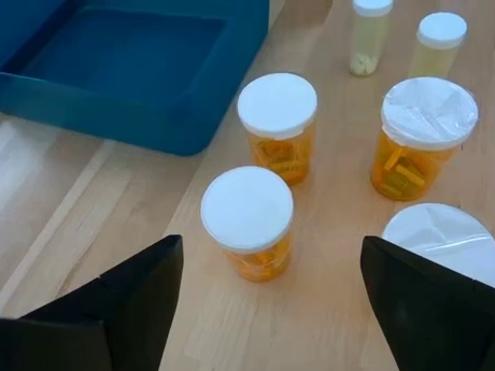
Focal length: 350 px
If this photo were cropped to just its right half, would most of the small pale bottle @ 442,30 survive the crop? Yes
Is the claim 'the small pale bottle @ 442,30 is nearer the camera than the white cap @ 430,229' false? Yes
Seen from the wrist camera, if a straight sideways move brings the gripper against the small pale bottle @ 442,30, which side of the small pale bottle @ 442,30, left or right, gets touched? Left
